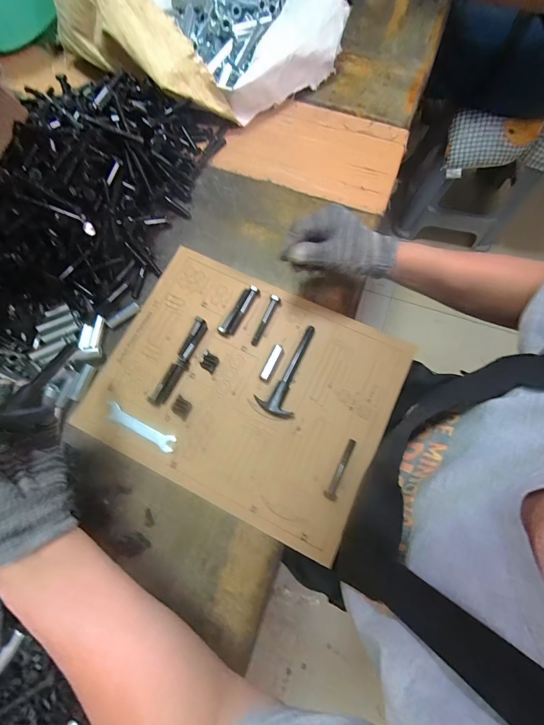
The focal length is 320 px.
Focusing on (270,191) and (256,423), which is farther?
(270,191)

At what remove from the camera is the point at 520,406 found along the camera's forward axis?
0.22 metres

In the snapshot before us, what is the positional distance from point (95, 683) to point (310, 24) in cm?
79.5

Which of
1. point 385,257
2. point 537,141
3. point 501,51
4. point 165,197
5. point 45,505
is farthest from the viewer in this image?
point 537,141

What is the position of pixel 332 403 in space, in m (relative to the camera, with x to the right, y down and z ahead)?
(0.079, 0.053, 0.415)

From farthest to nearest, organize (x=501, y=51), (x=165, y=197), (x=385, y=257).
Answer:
(x=501, y=51)
(x=165, y=197)
(x=385, y=257)

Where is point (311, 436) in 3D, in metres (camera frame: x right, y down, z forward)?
(0.050, 0.094, 0.405)

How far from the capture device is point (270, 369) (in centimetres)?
42.5

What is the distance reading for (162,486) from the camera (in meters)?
0.40

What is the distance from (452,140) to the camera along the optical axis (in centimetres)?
83.9

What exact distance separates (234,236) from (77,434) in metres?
0.35

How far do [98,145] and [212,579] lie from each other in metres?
0.54

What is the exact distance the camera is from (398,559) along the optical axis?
0.24 metres

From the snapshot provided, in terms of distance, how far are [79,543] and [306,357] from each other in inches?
12.14

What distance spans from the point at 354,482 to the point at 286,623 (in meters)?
0.78

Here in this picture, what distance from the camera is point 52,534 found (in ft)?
0.81

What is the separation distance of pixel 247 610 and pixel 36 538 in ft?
0.81

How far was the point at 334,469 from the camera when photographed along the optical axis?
1.289ft

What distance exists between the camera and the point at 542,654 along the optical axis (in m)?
0.14

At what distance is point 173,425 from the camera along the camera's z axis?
41.0cm

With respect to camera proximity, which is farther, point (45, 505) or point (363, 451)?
point (363, 451)

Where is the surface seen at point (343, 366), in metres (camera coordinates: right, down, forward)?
(0.096, 0.005, 0.426)
